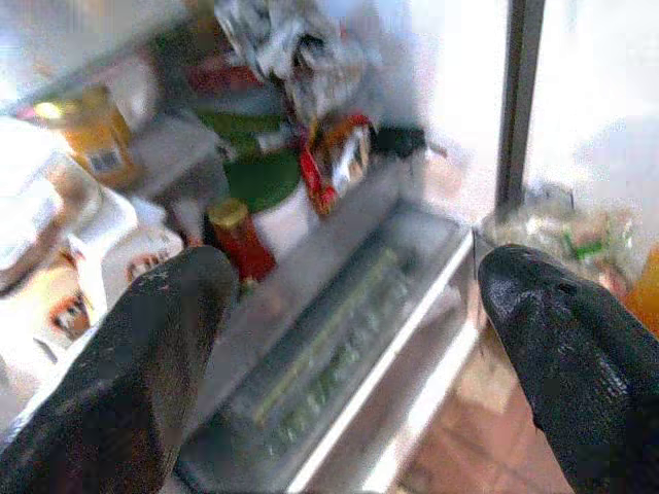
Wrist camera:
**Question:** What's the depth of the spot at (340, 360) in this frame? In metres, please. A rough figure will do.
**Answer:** 0.51 m

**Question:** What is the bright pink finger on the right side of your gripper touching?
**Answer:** That finger is black, not pink.

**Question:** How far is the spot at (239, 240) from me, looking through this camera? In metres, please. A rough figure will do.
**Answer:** 0.42 m

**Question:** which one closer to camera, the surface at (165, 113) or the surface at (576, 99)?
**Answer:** the surface at (576, 99)

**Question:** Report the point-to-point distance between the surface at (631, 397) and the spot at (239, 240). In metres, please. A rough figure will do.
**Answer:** 0.39 m

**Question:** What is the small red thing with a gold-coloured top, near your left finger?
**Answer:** It looks like a small red bottle or jar with a gold-coloured cap.

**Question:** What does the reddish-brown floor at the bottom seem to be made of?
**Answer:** Tiles, probably ceramic

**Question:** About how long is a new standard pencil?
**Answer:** About 19 centimetres

